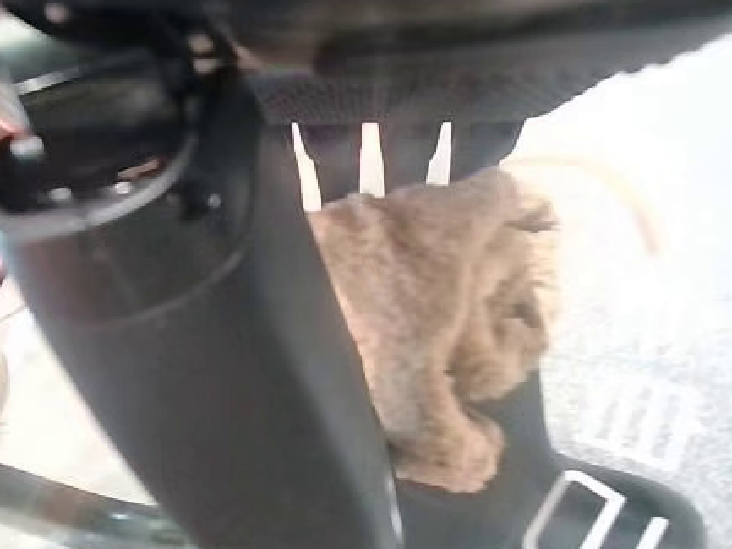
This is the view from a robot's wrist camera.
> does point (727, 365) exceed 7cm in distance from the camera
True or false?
true
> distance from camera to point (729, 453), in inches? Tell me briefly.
Point (729, 453) appears at a camera distance of 4.5in.
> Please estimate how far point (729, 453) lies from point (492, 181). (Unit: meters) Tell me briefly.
Measured point to point, point (729, 453) and point (492, 181) are 0.081m apart.
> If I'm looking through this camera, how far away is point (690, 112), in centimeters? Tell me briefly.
The distance from the camera to point (690, 112) is 19.3cm.
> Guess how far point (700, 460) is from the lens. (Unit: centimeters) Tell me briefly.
Measured from the camera, point (700, 460) is 11.4cm away.
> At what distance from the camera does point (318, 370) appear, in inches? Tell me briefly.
Point (318, 370) sits 2.8in from the camera.
